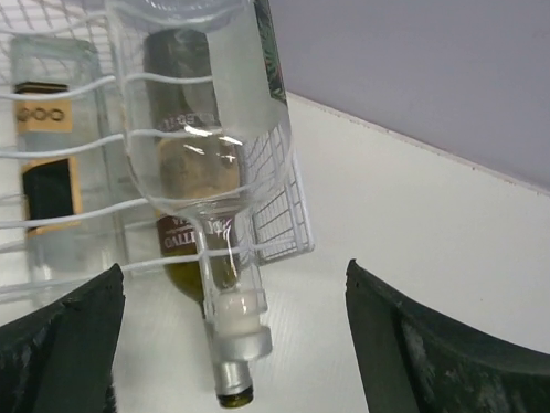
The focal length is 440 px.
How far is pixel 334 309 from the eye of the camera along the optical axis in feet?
1.321

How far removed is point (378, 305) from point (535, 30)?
271 mm

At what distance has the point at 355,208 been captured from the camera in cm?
42.9

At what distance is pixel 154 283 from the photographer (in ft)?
1.186

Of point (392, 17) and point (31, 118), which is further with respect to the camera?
point (392, 17)

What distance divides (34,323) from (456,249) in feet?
1.416

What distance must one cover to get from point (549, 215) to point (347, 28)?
32.8 centimetres

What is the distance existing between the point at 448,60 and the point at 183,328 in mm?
302

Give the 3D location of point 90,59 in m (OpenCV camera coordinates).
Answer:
(-0.142, -0.113, 0.327)

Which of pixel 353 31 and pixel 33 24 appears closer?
pixel 353 31

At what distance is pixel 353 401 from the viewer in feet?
1.283

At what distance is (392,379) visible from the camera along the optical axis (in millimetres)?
101

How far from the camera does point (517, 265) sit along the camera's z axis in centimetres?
46.9

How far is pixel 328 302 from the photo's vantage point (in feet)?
1.321

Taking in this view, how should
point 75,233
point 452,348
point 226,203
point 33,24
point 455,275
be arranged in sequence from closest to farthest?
point 452,348 < point 226,203 < point 75,233 < point 33,24 < point 455,275

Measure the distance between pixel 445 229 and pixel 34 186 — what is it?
1.241 ft

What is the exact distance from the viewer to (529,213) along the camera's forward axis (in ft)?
1.595

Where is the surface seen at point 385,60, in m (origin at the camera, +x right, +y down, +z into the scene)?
(0.090, -0.119, 0.362)

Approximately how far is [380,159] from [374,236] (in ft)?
0.262

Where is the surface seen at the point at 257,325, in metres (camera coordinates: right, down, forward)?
(-0.009, 0.063, 0.230)

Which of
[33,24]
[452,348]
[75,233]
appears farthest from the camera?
[33,24]

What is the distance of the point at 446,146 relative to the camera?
46.7cm

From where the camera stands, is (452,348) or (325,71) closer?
(452,348)
